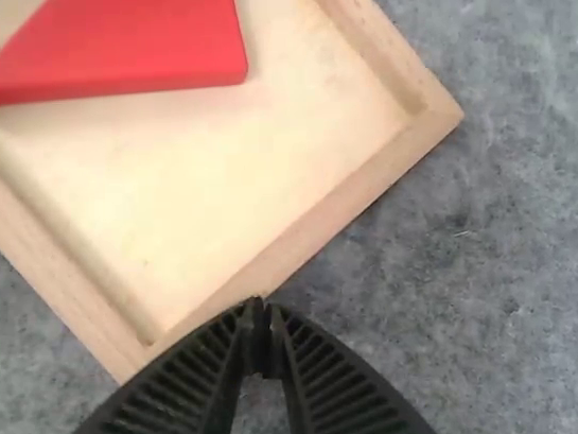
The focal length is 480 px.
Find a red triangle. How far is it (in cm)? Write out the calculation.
Location: (121, 35)
Edge pixels: (3, 46), (239, 26)
Span in the image = √((239 − 3)² + (46 − 26)²) = 237 px
Physical span ≈ 6.1 cm
Distance from the camera = focal length × physical span ÷ span in the image = 480 × 6.1 ÷ 237 = 12.4 cm
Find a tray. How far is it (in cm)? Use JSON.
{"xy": [353, 205], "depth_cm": 14.1}
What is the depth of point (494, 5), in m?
0.17
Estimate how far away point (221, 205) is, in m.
0.14
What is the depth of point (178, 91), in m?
0.14
